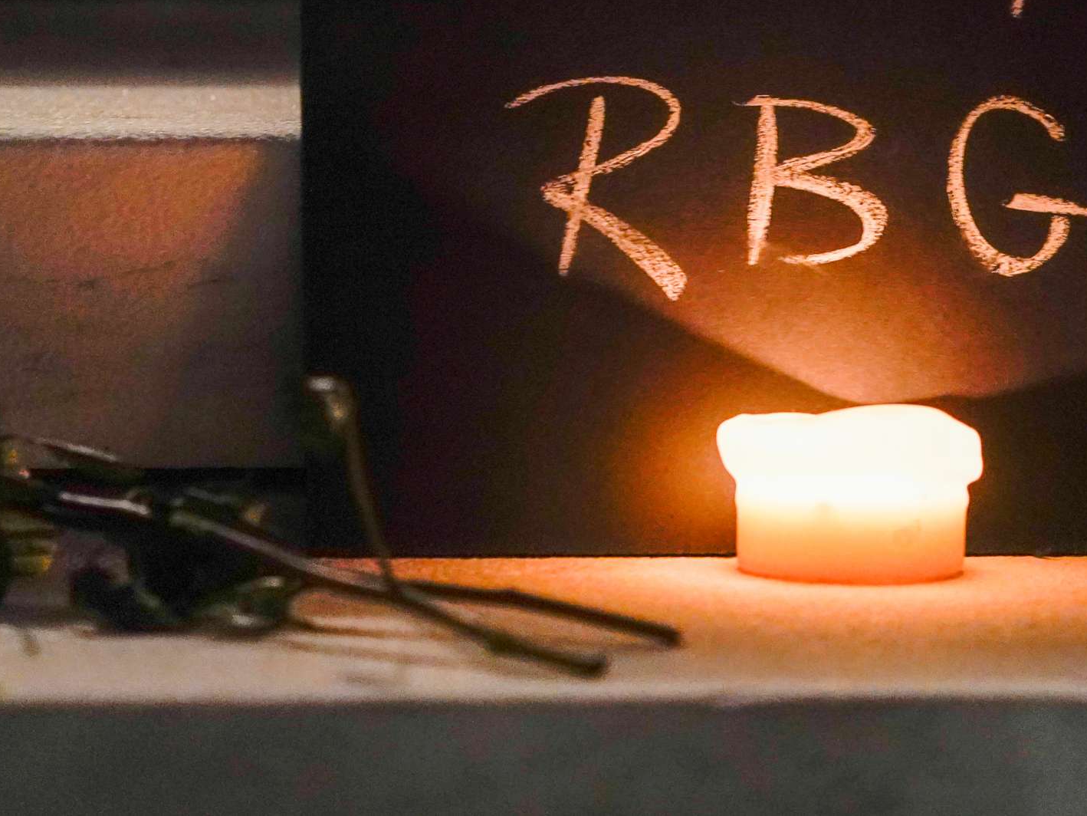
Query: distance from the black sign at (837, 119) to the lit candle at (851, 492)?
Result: My estimate is 13.9 cm.
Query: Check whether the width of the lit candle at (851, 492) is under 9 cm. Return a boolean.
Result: true
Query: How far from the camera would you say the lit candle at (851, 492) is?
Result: Depth: 105.9 cm.
